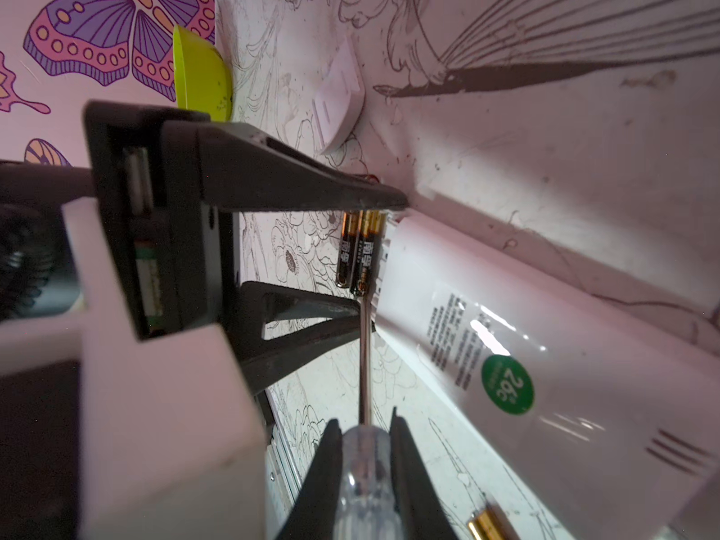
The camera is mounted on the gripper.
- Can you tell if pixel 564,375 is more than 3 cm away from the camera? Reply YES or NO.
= YES
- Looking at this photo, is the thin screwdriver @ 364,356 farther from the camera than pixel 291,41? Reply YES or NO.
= NO
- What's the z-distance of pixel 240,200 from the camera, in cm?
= 9.7
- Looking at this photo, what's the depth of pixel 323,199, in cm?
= 10.9
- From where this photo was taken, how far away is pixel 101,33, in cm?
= 40.0
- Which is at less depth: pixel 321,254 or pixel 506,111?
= pixel 506,111
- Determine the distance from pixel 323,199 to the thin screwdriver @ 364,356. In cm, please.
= 5.8
